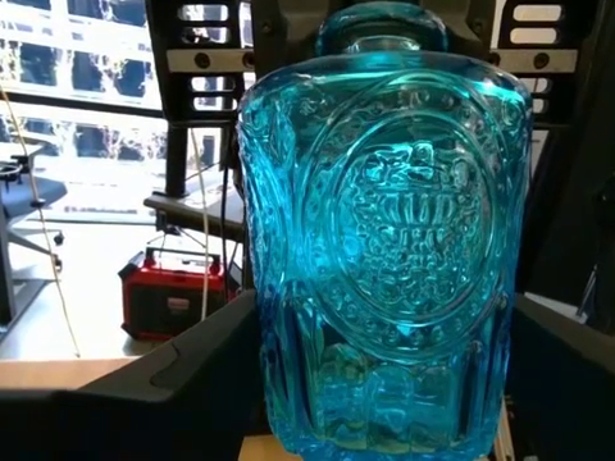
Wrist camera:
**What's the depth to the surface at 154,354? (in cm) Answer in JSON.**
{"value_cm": 7.1}

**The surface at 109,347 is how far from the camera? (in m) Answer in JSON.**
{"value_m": 1.939}

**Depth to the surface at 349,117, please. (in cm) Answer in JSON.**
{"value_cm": 8.0}

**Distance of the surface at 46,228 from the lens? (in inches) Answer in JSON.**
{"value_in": 112.9}

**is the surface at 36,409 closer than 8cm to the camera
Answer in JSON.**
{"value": true}

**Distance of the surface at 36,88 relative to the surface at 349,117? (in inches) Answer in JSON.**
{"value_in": 135.4}

